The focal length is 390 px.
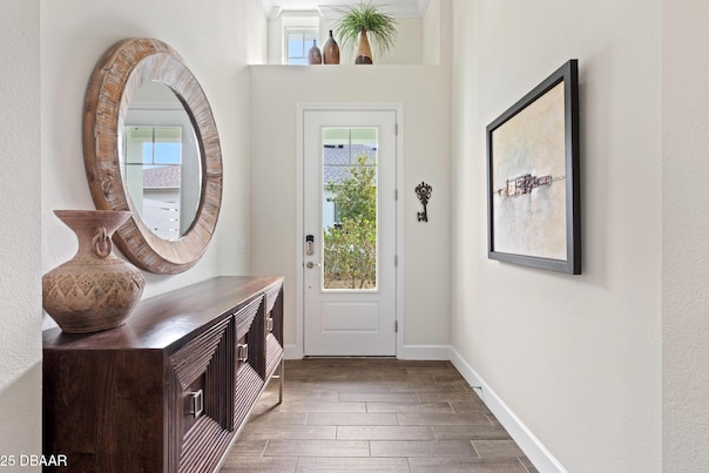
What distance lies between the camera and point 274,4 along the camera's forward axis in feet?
12.8

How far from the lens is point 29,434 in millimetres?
854

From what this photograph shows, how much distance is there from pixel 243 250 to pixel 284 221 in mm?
450

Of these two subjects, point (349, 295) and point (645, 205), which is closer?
point (645, 205)

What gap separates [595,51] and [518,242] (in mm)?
935

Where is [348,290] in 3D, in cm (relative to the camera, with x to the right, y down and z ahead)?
(-6, 48, 349)

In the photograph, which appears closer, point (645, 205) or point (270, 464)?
point (645, 205)

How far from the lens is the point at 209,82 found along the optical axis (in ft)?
8.06

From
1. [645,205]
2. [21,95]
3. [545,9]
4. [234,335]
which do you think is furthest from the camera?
[545,9]

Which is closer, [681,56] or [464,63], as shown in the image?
[681,56]

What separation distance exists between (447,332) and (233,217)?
207 centimetres

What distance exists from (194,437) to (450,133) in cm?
302

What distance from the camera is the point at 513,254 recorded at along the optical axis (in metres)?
2.10

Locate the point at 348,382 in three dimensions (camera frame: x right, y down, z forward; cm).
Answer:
(-5, 109, 294)

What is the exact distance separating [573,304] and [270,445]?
1625 millimetres

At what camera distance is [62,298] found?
104 cm

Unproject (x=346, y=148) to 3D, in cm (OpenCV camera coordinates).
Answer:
(-7, -78, 346)

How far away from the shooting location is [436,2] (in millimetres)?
3519

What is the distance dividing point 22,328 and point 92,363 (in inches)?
6.9

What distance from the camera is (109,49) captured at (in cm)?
144

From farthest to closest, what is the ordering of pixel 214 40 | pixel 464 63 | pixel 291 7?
1. pixel 291 7
2. pixel 464 63
3. pixel 214 40

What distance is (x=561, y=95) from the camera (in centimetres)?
161

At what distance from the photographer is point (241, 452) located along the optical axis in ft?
6.51
